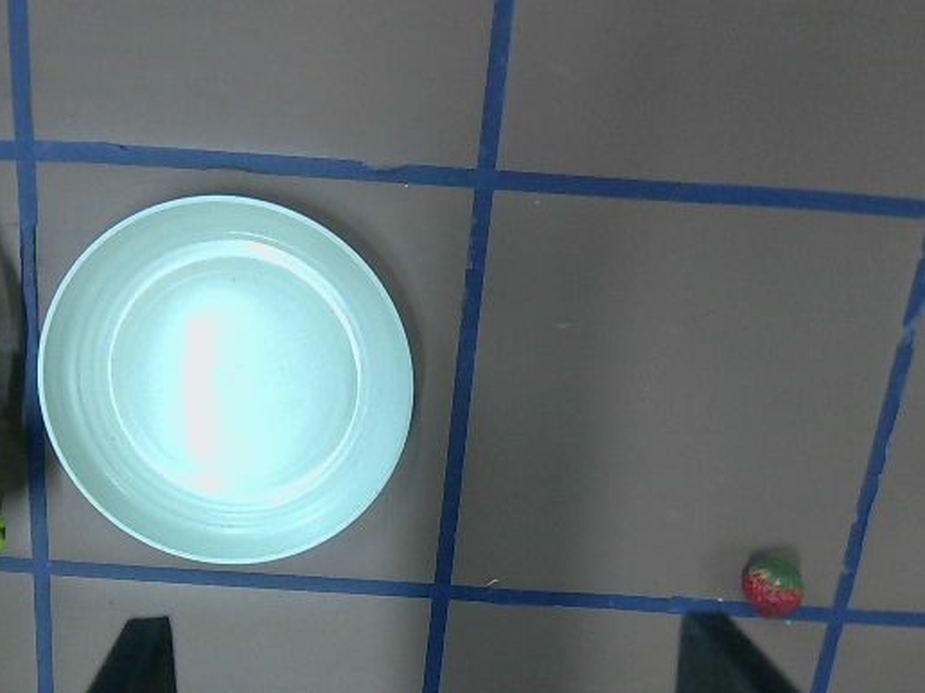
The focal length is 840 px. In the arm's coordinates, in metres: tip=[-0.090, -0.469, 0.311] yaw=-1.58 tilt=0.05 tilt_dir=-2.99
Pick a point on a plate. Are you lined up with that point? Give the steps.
Plate: pixel (229, 376)
Spot straight below the gripper: (394, 359)
Gap right in the image ≈ -0.089 m
Gap up in the image ≈ -0.010 m
Image right, in the arm's axes = (cos(yaw), sin(yaw)) = (cos(-1.58), sin(-1.58)) = (-0.009, -1.000)
Image up, in the arm's axes = (-sin(yaw), cos(yaw)) = (1.000, -0.009)
Move = gap right * image right + gap up * image up = -0.089 * (-0.009, -1.000) + (-0.010) * (1.000, -0.009) = (-0.009, 0.089) m
Target = tip + move = (-0.090, -0.469) + (-0.009, 0.089) = (-0.099, -0.380) m
Distance to move = sqrt((-0.009)^2 + 0.089^2) = 0.089 m
Lined up (within 0.02 m)? 0.089 >= 0.02, so no
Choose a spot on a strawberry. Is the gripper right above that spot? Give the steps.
Strawberry: pixel (771, 582)
Spot straight below the gripper: (394, 359)
Gap right in the image ≈ 0.210 m
Gap up in the image ≈ -0.131 m
Image right, in the arm's axes = (cos(yaw), sin(yaw)) = (cos(-1.58), sin(-1.58)) = (-0.009, -1.000)
Image up, in the arm's axes = (-sin(yaw), cos(yaw)) = (1.000, -0.009)
Move = gap right * image right + gap up * image up = 0.210 * (-0.009, -1.000) + (-0.131) * (1.000, -0.009) = (-0.133, -0.209) m
Target = tip + move = (-0.090, -0.469) + (-0.133, -0.209) = (-0.223, -0.678) m
Distance to move = sqrt((-0.133)^2 + (-0.209)^2) = 0.248 m
Lined up (within 0.02 m)? 0.248 >= 0.02, so no
